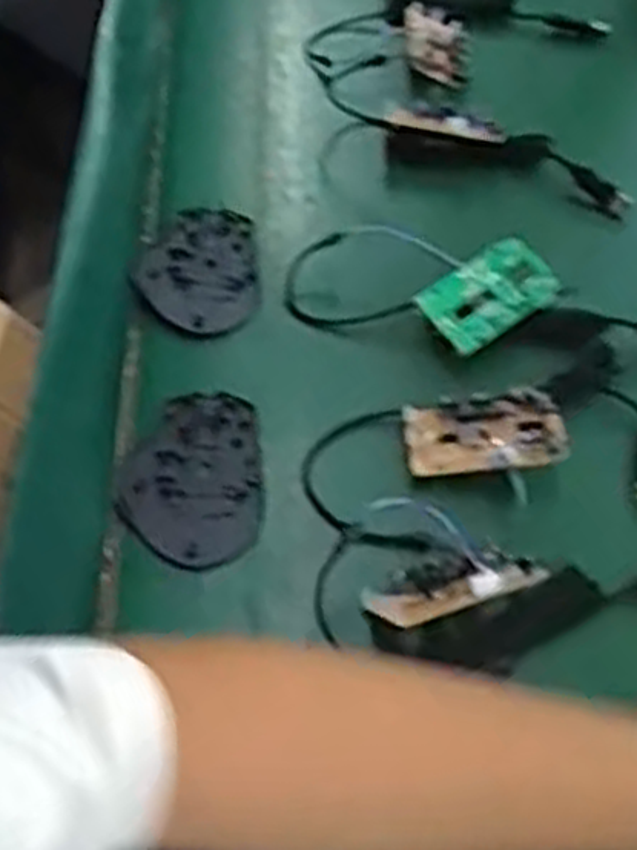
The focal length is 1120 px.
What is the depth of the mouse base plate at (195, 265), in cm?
68.6
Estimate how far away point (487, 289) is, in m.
0.654
